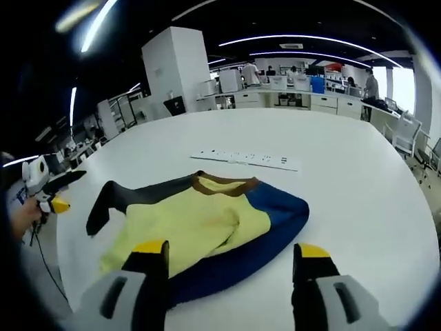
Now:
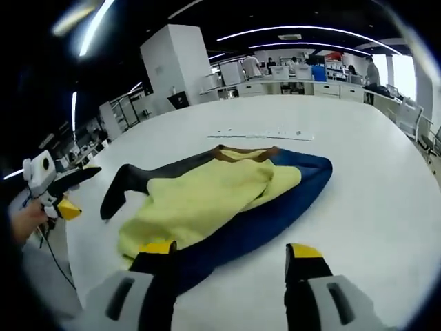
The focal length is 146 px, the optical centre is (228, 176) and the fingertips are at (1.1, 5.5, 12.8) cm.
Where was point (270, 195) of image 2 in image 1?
[235, 243]
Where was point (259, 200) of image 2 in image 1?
[223, 247]
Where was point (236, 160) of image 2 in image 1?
[211, 192]
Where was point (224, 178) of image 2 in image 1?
[196, 214]
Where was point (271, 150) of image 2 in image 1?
[250, 182]
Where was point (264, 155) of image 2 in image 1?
[240, 188]
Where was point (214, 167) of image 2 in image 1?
[190, 197]
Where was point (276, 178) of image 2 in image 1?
[243, 224]
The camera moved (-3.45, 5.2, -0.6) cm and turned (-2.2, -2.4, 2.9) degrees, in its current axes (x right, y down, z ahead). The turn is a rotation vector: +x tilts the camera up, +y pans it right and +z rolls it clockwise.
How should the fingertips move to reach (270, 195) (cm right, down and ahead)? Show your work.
In image 1: (235, 243)
Lens distortion: too large to triangulate
Depth by eye ≈ 16.8 cm
Right of the camera ≈ 5.0 cm
Down from the camera ≈ 2.3 cm
From the fingertips = (right, down, depth) − fingertips = (5.0, 2.3, 16.8) − (1.1, 5.5, 12.8) = (3.9, -3.2, 4.0) cm
If I closed now, would that point be between the fingertips? no
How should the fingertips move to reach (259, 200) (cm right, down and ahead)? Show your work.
In image 1: (223, 247)
Lens distortion: too large to triangulate
Depth by eye ≈ 16.5 cm
Right of the camera = (x − centre x) × depth / focal length = (259 − 228) × 16.5 / 146 = 3.5 cm
Down from the camera = (y − centre y) × depth / focal length = (200 − 176) × 16.5 / 146 = 2.7 cm
From the fingertips = (right, down, depth) − fingertips = (3.5, 2.7, 16.5) − (1.1, 5.5, 12.8) = (2.4, -2.8, 3.7) cm
If I closed now, would that point be between the fingertips? no
